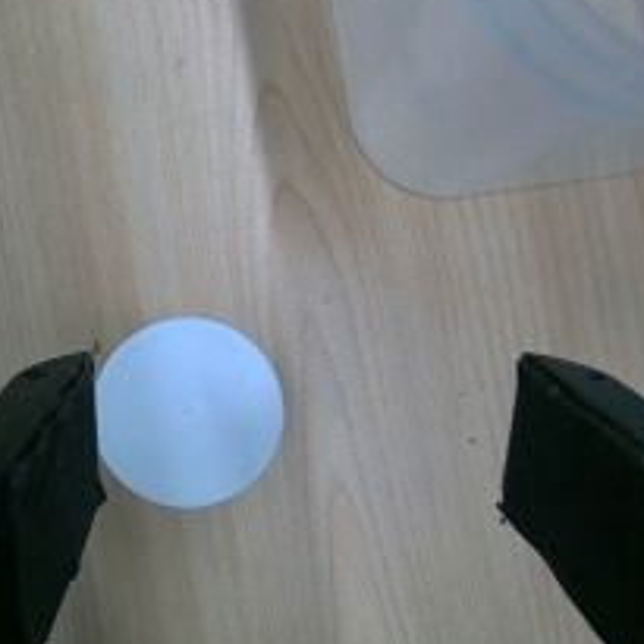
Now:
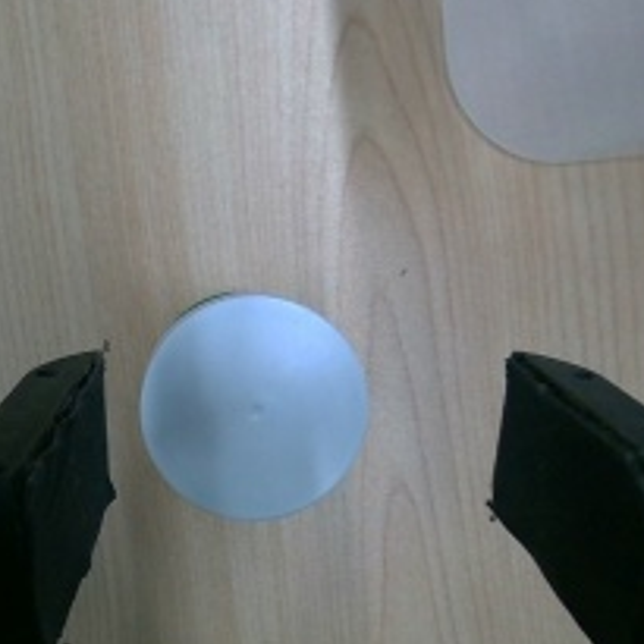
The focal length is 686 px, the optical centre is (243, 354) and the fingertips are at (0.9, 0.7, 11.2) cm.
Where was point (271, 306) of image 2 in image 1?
[205, 328]
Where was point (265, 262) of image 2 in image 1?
[206, 296]
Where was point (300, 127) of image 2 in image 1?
[228, 180]
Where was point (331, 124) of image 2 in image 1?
[255, 176]
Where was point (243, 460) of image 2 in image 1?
[184, 456]
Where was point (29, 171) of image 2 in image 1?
out of view
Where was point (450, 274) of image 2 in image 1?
[369, 298]
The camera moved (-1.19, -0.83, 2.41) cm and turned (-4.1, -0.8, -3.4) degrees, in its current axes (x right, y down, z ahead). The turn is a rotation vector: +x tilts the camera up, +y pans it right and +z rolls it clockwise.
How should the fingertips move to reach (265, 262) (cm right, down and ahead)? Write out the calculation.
In image 1: (206, 296)
Lens distortion: small
Corrected for the turn = (206, 296) rotated by (4.1, 0.8, 3.4) degrees = (220, 244)
Parallax in x = 220 - 265 = -45 px
Pixels from centre = 220 - 243 = -23 px
Depth = (focal length * move right - pixels from centre * move ahead) / parallax = (686 * (-1.19) - (-23) * 2.41) / (-45) = (-816.34 - (-55.43)) / (-45) = -760.91 / (-45) = 16.9 cm
Right of the camera = (x - centre x) * depth / focal length = (265 - 243) * 16.9 / 686 = 0.5 cm
Down from the camera = (y - centre y) * depth / focal length = (262 - 354) * 16.9 / 686 = -2.3 cm
Offset = (right, down, depth) - fingertips = (0.5, -2.3, 16.9) - (0.9, 0.7, 11.2) = (-0.4, -3.0, 5.7) cm
Between the fingers? no
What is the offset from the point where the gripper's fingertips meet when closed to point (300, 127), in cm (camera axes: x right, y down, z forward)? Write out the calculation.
In image 1: (228, 180)
Lens distortion: small
Corrected for the turn = (228, 180) rotated by (4.1, 0.8, 3.4) degrees = (249, 126)
Parallax in x = 249 - 300 = -51 px
Pixels from centre = 249 - 243 = 6 px
Depth = (focal length * move right - pixels from centre * move ahead) / parallax = (686 * (-1.19) - 6 * 2.41) / (-51) = (-816.34 - 14.46) / (-51) = -830.8 / (-51) = 16.3 cm
Right of the camera = (x - centre x) * depth / focal length = (300 - 243) * 16.3 / 686 = 1.4 cm
Down from the camera = (y - centre y) * depth / focal length = (127 - 354) * 16.3 / 686 = -5.4 cm
Offset = (right, down, depth) - fingertips = (1.4, -5.4, 16.3) - (0.9, 0.7, 11.2) = (0.5, -6.1, 5.1) cm
Between the fingers? no
